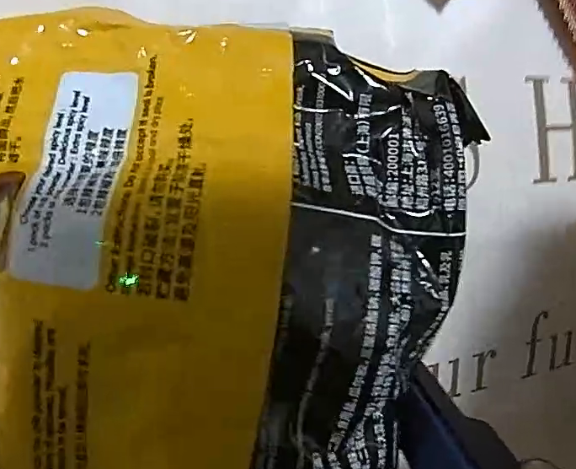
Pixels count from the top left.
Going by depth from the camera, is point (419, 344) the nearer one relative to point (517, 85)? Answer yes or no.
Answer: yes
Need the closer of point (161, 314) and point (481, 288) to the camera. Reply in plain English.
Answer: Point (161, 314) is closer.
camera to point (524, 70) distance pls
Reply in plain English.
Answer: 13.1 cm, roughly.
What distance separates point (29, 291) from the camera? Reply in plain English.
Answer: Its depth is about 7.2 cm.
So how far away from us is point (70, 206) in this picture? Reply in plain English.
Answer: 7.7 cm or so.
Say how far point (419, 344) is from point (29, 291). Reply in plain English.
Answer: They're about 6.8 cm apart.
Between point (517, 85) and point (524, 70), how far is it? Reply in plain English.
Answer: Roughly 0.5 cm.
